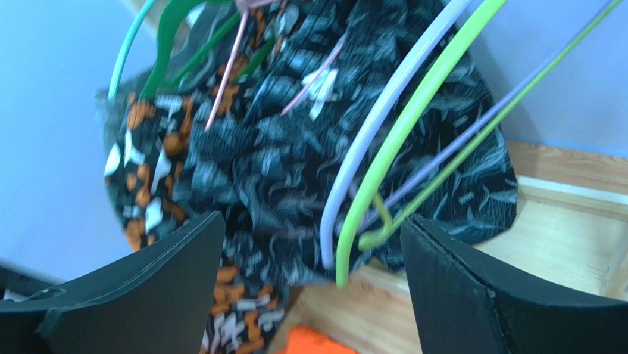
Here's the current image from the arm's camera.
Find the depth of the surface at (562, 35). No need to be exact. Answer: approximately 51 cm
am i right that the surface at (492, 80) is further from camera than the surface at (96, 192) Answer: no
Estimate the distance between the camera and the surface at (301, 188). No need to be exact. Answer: approximately 51 cm
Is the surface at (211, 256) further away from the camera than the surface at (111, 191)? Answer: no
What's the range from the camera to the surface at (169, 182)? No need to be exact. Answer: approximately 41 cm
